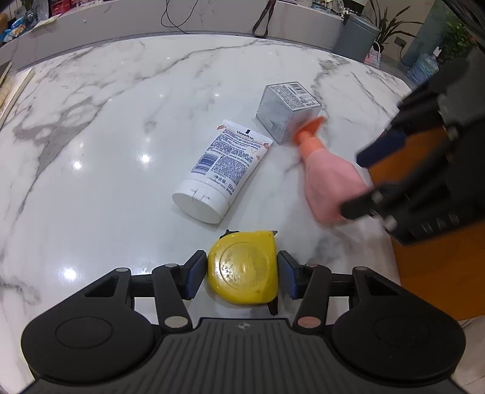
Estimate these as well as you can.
<question>Should the soft white lotion tube go down or up in the frame in order to reach the rounded yellow tape measure?</question>
<answer>down</answer>
<question>From this view, does the soft white lotion tube appear wider than 20 mm? True or false?</question>
<answer>True.</answer>
<question>Is the rounded yellow tape measure narrow enough to fit between fingers that open to 20 mm? True or false?</question>
<answer>False.</answer>
